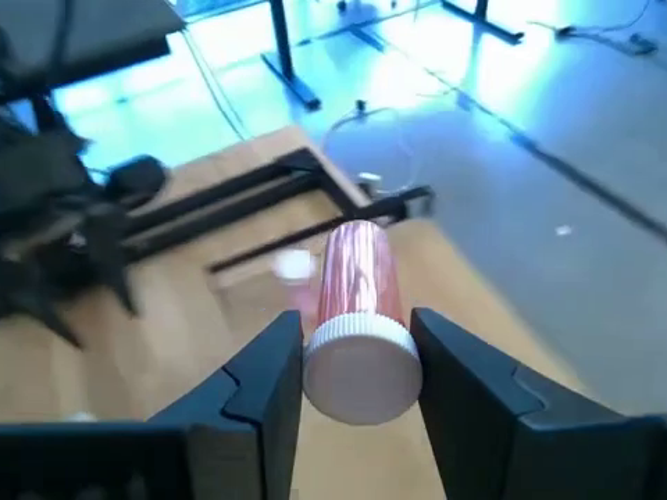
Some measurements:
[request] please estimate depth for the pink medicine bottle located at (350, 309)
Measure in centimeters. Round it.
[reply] 10 centimeters
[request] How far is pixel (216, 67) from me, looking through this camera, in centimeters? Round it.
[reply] 279 centimeters
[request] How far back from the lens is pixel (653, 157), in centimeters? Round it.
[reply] 191 centimeters
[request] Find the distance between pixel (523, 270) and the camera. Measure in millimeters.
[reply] 1571 millimeters
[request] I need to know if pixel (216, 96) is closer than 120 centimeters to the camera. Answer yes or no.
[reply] no
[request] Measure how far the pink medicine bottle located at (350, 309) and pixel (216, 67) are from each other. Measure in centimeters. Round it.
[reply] 301 centimeters
